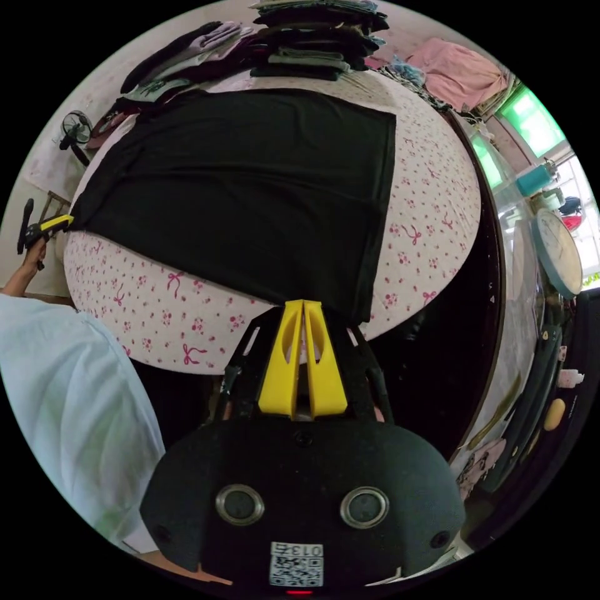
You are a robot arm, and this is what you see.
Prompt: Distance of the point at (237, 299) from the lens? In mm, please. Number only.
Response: 175

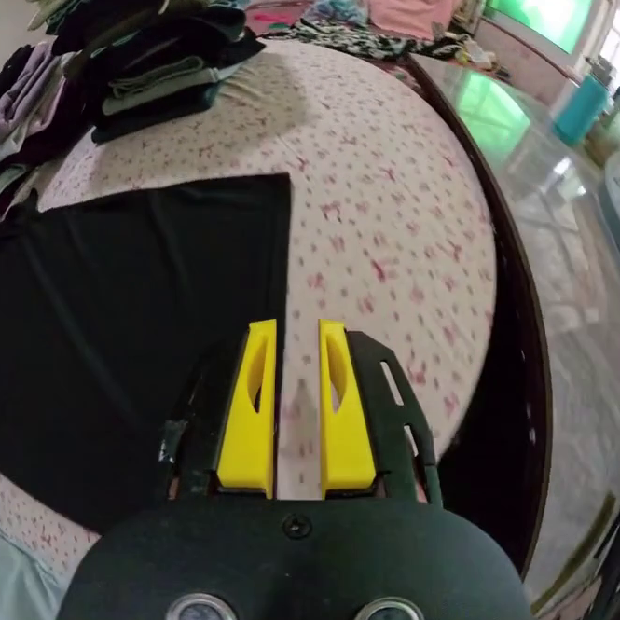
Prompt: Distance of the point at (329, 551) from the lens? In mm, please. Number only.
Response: 38

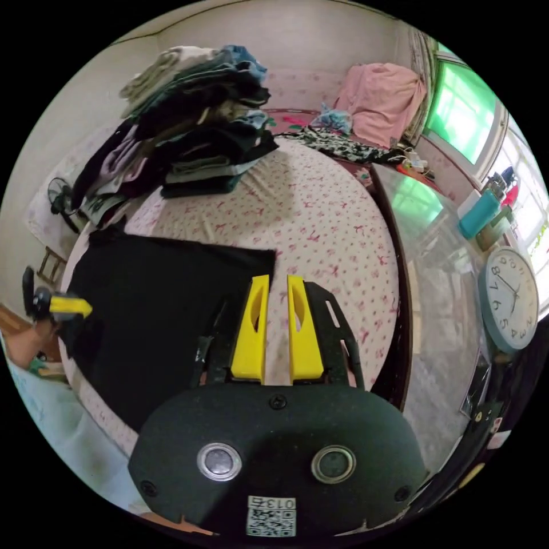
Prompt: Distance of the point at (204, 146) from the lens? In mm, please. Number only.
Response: 269

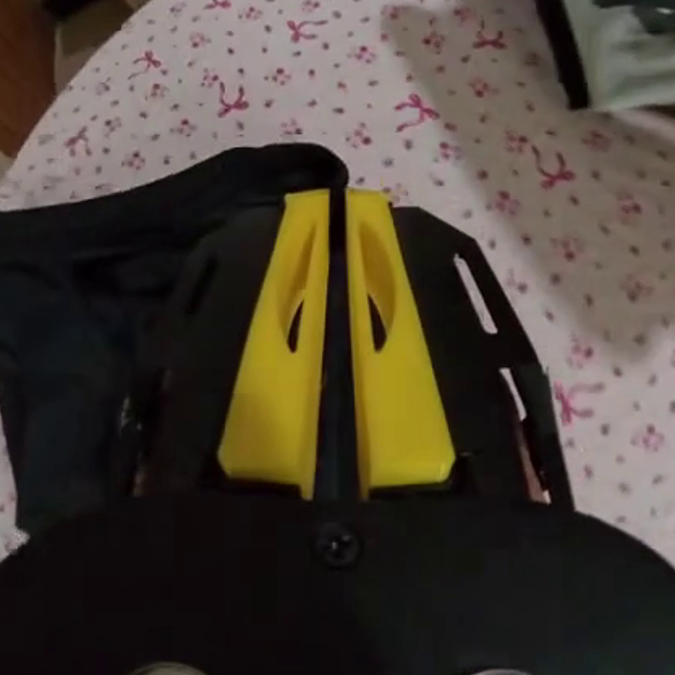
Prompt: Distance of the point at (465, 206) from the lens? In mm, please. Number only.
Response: 248

